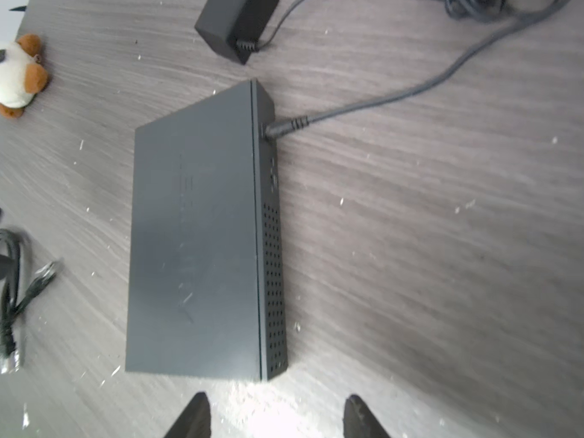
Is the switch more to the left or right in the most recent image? left
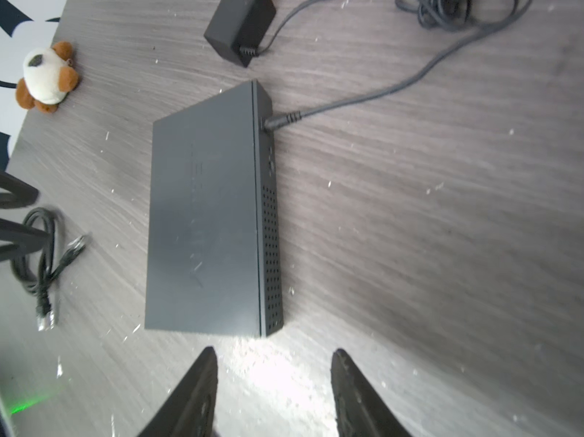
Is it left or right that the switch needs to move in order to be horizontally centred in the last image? right
